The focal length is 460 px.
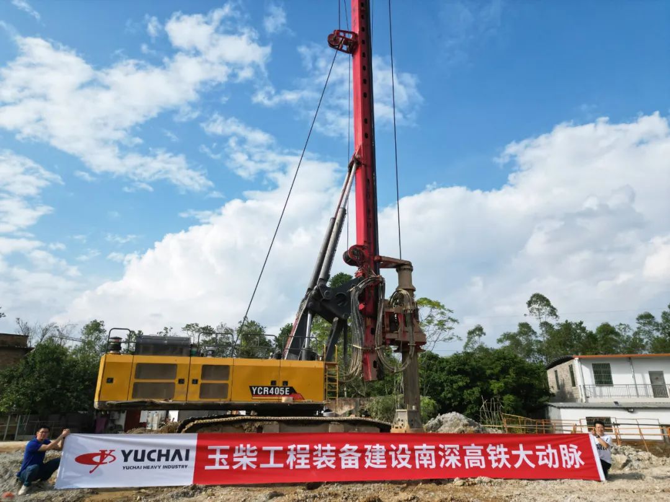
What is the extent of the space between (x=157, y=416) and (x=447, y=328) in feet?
77.7

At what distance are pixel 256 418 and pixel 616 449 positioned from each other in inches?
424

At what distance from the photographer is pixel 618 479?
969 cm

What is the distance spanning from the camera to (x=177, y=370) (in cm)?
1137

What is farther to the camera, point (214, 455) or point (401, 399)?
point (401, 399)

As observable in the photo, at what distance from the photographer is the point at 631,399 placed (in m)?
30.6

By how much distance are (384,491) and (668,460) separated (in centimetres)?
1023

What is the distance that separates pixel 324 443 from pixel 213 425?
3.40m

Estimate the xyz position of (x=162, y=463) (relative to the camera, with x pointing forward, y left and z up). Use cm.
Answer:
(798, 297, -368)

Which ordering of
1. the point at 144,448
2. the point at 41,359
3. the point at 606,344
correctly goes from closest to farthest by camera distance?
1. the point at 144,448
2. the point at 41,359
3. the point at 606,344

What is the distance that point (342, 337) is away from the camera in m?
15.0

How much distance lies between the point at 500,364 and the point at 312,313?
2482cm

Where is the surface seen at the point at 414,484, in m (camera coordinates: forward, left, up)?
(9.03, -1.56, -4.56)

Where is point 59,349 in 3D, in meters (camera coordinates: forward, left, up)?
(31.00, 18.43, -6.63)

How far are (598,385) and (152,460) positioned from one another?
32.5 m

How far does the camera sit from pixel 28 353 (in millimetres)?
31141

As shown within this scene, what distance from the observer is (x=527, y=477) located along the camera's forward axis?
9.05 m

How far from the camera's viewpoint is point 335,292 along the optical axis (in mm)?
14156

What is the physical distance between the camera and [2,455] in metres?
12.6

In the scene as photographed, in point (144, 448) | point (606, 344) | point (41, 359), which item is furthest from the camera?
point (606, 344)

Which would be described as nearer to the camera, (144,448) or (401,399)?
(144,448)

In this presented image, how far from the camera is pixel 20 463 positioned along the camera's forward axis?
33.7 feet

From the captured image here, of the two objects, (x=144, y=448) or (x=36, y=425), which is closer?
(x=144, y=448)
